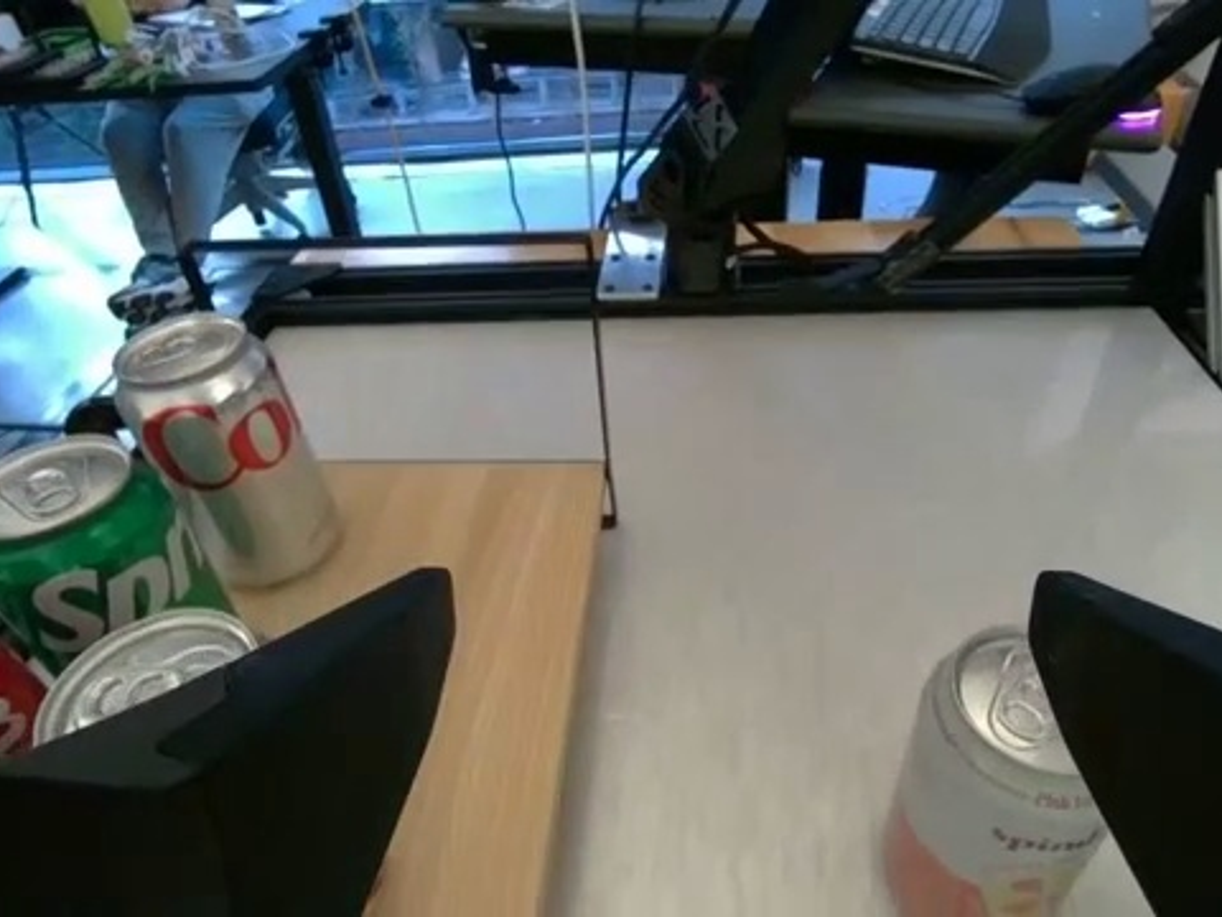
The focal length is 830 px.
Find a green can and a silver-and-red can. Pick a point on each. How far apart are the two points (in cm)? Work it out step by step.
Green can: pixel (72, 548), depth ≈ 26.1 cm
Silver-and-red can: pixel (225, 447), depth ≈ 34.1 cm
Difference in the image plane ≈ 3.6 cm
Depth difference = 34.1 − 26.1 = 8.0 cm
Total distance = √(difference in the image plane² + depth difference²) = √(3.6² + 8.0²) = 8.8 cm
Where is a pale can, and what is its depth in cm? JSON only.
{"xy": [991, 778], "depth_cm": 23.9}
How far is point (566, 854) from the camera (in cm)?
33.7
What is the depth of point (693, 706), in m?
0.387
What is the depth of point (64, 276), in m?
2.642
